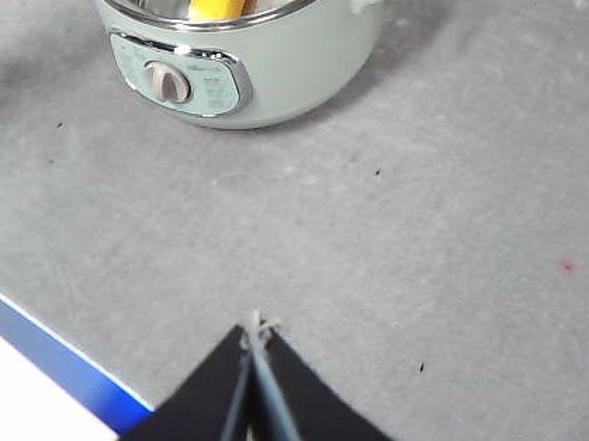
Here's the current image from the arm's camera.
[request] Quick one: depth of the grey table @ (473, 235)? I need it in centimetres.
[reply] 49.4 centimetres.
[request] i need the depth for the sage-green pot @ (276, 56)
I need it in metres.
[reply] 0.469 metres.
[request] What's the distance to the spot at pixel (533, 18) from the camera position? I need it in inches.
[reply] 23.2 inches.
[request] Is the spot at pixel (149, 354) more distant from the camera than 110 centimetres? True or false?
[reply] False.
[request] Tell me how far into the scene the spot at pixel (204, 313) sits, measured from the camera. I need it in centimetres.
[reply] 48.2 centimetres.
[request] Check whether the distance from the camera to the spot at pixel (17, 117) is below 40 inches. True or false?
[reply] True.
